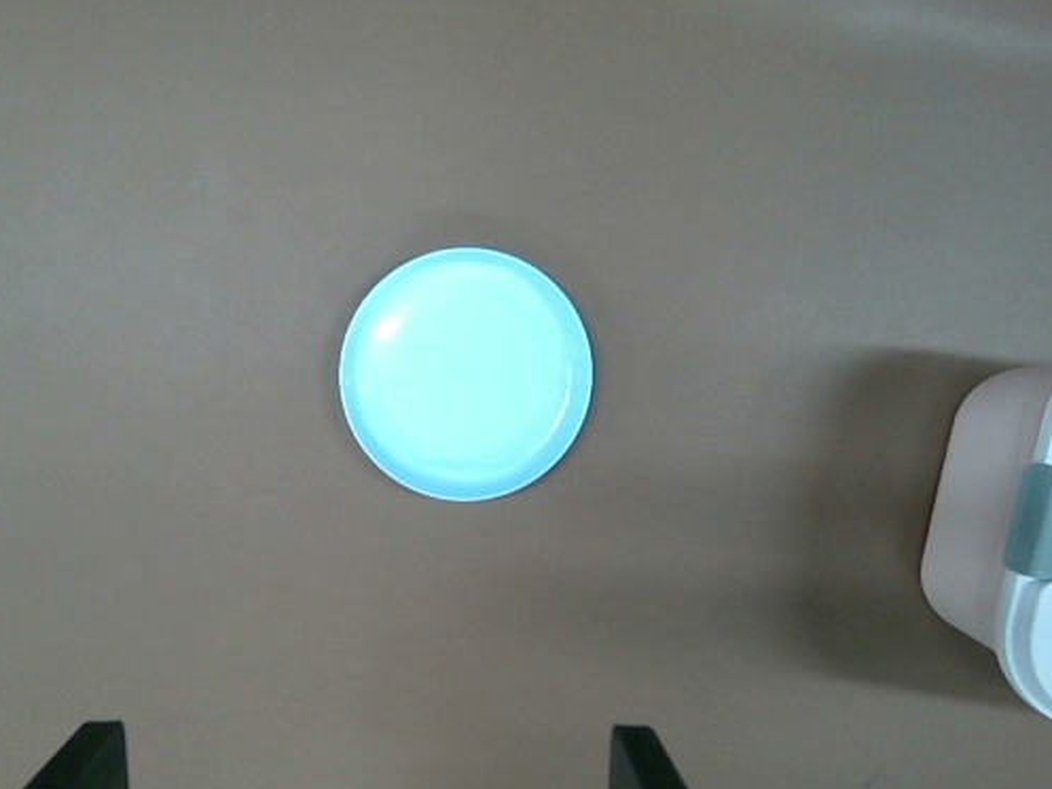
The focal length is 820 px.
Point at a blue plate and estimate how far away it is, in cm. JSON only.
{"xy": [466, 373], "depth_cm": 61.6}
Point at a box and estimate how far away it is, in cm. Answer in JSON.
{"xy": [1025, 580], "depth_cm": 47.2}
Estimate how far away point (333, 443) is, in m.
0.63
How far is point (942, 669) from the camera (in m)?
0.63
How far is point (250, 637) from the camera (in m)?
0.65
